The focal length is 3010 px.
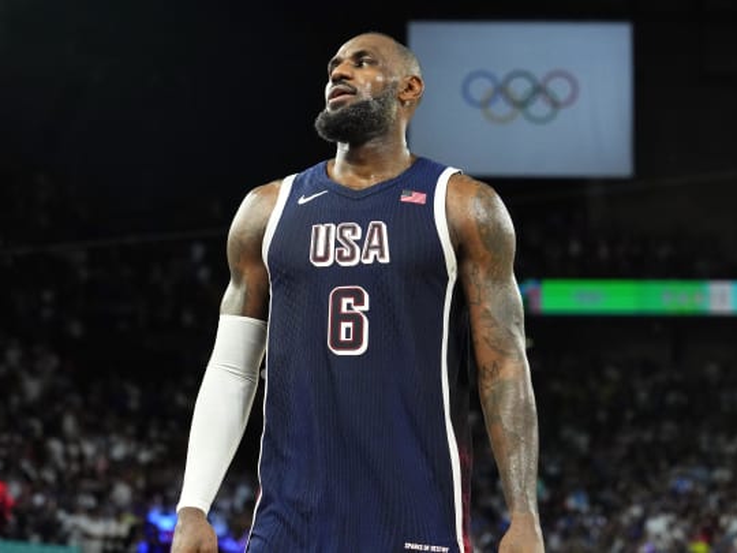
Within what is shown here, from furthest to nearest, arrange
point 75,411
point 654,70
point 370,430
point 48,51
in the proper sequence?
point 654,70 > point 48,51 > point 75,411 > point 370,430

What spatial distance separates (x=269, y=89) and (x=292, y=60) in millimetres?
792

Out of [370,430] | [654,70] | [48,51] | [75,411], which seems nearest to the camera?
[370,430]

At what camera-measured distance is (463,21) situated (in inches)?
2388

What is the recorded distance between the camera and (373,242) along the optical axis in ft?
24.8

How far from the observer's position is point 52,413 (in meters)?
39.8

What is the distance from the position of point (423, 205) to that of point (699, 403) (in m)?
45.9

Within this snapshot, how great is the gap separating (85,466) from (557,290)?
65.7 feet

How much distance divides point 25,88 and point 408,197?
44871 millimetres

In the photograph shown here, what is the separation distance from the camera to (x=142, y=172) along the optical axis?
5636cm

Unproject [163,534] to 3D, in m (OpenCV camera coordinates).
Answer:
(-2.00, 2.51, 29.32)

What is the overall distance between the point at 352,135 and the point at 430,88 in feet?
175

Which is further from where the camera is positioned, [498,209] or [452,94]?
[452,94]

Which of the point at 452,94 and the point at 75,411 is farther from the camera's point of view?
the point at 452,94

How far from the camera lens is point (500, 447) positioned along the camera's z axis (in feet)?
24.1

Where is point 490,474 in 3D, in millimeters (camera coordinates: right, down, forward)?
(1878, 3043, 46336)

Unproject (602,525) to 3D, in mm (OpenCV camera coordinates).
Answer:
(3192, 3387, 41080)

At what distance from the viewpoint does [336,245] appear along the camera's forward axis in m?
7.59

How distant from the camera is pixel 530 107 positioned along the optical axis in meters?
61.1

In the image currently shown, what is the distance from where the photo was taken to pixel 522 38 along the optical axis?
60.5 m

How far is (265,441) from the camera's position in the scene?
24.8ft

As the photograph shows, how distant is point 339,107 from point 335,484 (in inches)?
41.3

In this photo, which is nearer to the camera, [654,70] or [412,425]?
[412,425]
